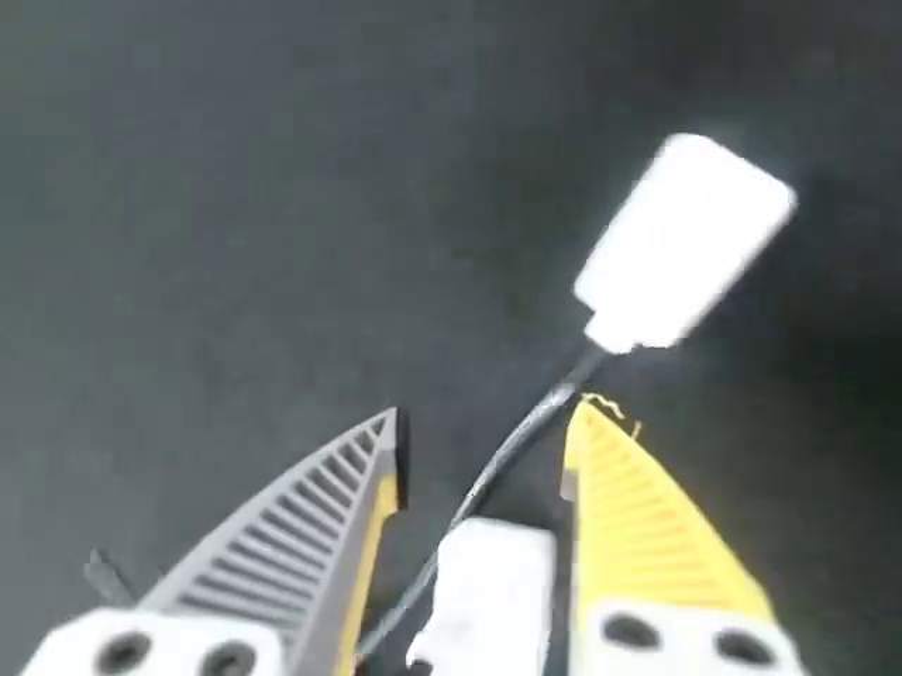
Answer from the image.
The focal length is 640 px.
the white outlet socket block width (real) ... 39 millimeters
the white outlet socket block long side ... 65 millimeters
